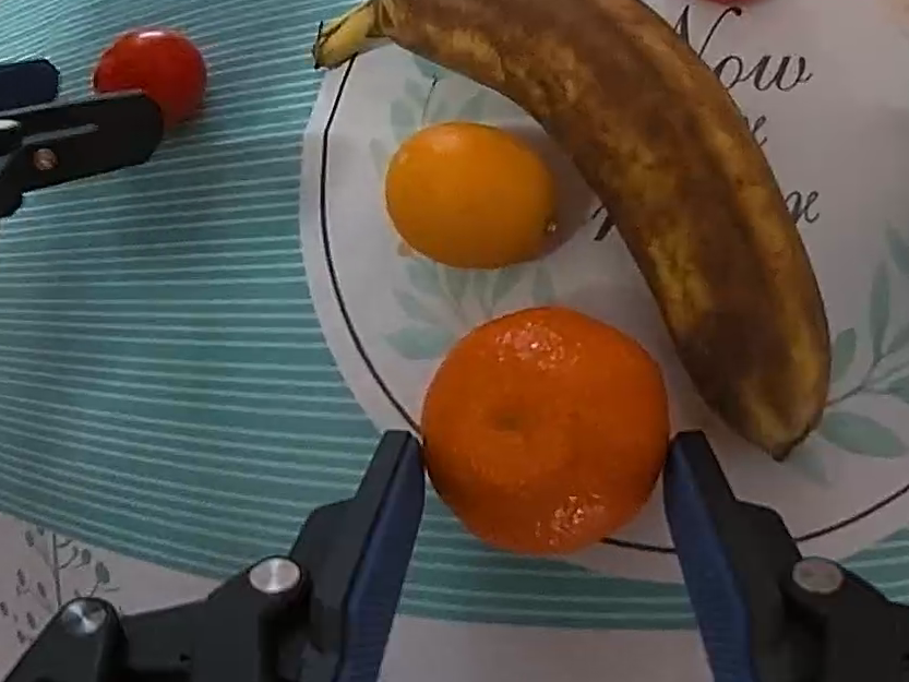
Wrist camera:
Is it false that the browned banana sits left of the photo's centre?
1. yes
2. no
1.
Which side should I shove the browned banana from, right or left, so it slides out of the frame across the more distant side edge?
1. right
2. left
1.
